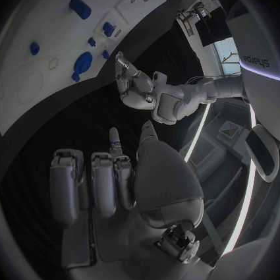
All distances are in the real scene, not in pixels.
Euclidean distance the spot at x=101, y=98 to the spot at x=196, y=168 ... 107 in
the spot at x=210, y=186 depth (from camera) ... 70 in
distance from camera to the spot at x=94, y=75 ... 12 in
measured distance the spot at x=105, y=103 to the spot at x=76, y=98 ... 16 in
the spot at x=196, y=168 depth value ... 89 in
